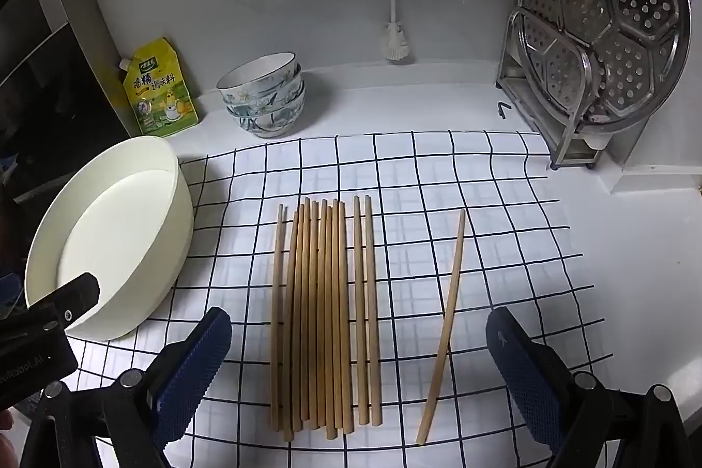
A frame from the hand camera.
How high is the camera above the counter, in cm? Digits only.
27.8
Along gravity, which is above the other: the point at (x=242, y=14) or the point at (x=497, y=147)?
point at (x=242, y=14)
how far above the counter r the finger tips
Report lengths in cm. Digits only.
15.1
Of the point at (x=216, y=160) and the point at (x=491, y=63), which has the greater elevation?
point at (x=491, y=63)
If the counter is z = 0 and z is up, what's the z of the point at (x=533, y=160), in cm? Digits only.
2.3
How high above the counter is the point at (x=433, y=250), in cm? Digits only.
0.0
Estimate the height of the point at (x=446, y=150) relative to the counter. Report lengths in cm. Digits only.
2.2
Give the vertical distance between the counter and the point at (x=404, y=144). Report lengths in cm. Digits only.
2.6
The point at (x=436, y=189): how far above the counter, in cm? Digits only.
0.0
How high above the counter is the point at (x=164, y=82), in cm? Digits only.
9.5
